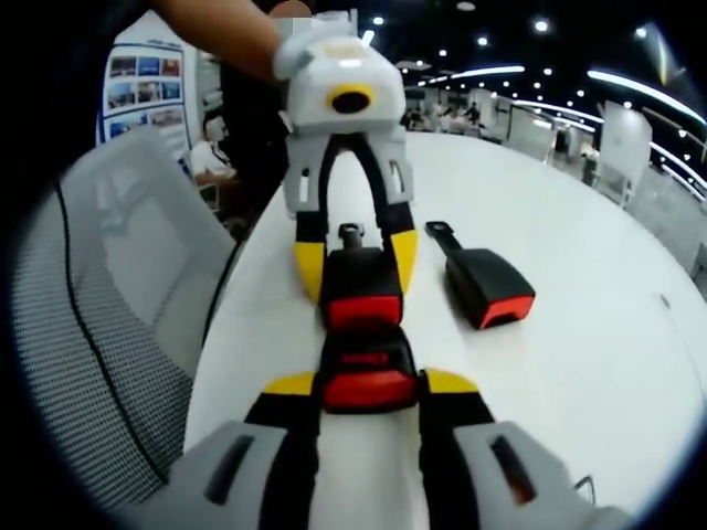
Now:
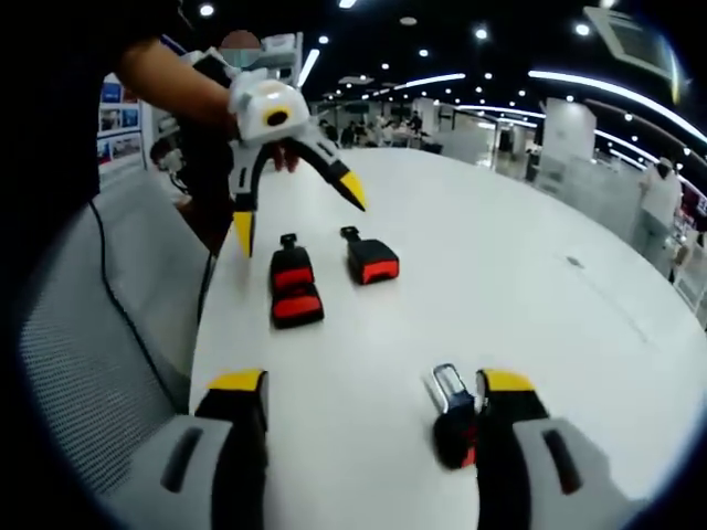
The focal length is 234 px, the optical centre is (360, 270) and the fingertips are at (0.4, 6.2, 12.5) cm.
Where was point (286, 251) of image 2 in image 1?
[348, 250]
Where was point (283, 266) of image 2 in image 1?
[350, 287]
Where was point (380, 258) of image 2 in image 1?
[512, 294]
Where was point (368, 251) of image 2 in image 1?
[491, 277]
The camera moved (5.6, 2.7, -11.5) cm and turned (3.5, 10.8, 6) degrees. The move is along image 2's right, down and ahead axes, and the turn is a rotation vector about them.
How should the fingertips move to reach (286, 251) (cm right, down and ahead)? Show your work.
In image 1: (348, 250)
Lens distortion: too large to triangulate
Estimated depth: about 29.6 cm
Right of the camera: about -9.8 cm
Down from the camera: about -2.5 cm
Offset = (right, down, depth) - fingertips = (-9.8, -2.5, 29.6) - (0.4, 6.2, 12.5) = (-10.2, -8.7, 17.1) cm
Is that point where the fingertips would close? no
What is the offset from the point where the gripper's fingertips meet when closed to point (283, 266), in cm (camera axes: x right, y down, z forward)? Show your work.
In image 1: (350, 287)
Lens distortion: small
Without the rotation = (350, 287) rotated by (-3.5, -10.8, -6) degrees = (307, 305)
Shift in y = 305 - 266 = 39 px
Pixels from centre = 305 - 270 = 35 px
Depth = (focal length * move down - pixels from centre * move ahead) / shift = (234 * 2.7 - 35 * (-11.5)) / 39 = (631.8 - (-402.5)) / 39 = 1034.3 / 39 = 26.5 cm
Right of the camera: about -9.1 cm
Down from the camera: about -0.4 cm
Offset = (right, down, depth) - fingertips = (-9.1, -0.4, 26.5) - (0.4, 6.2, 12.5) = (-9.5, -6.6, 14.0) cm
Is that point where the fingertips would close? no
